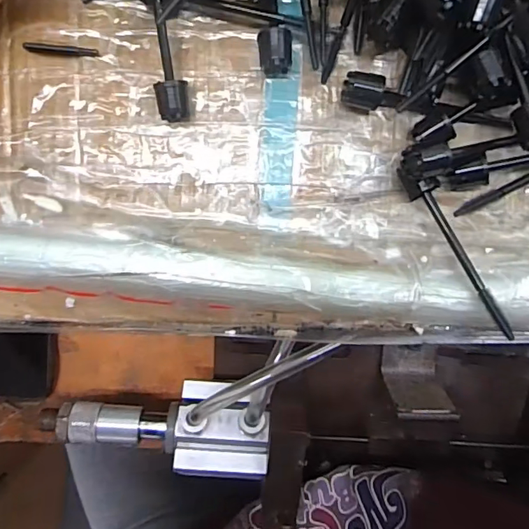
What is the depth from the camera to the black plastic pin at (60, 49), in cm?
22.3
